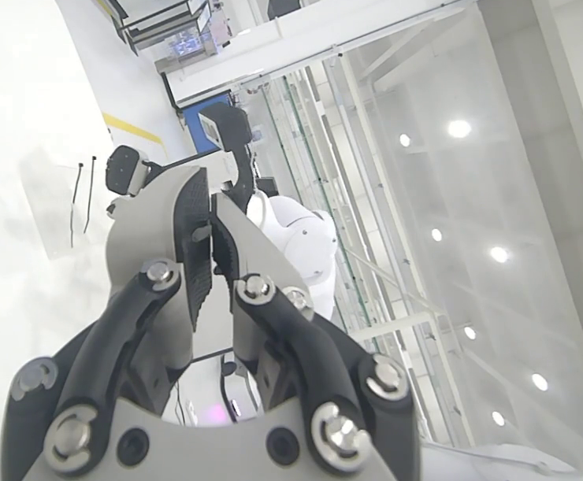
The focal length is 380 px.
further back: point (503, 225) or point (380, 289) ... point (380, 289)
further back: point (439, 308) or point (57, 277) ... point (439, 308)
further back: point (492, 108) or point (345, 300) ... point (345, 300)
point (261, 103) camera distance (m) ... 4.89
